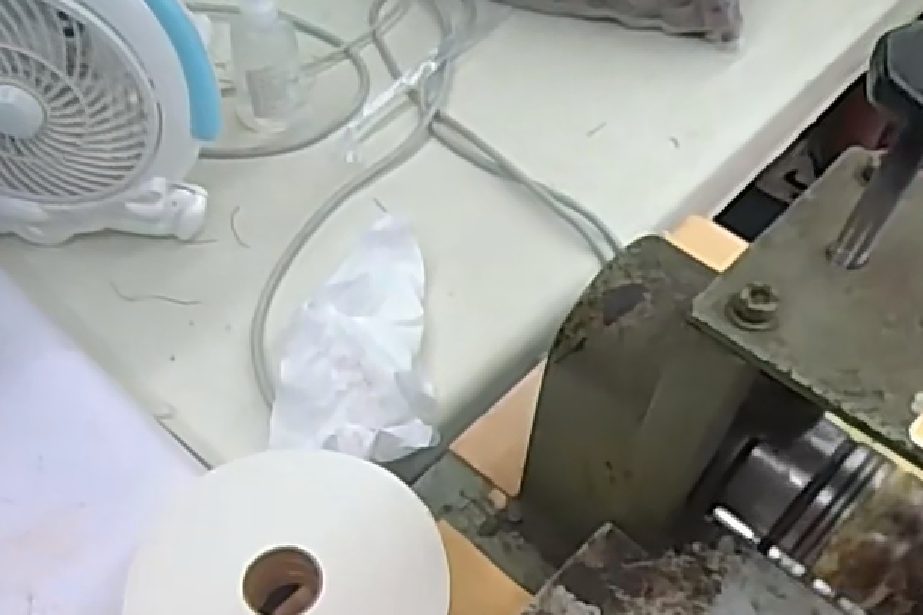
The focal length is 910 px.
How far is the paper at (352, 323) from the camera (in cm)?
65.1
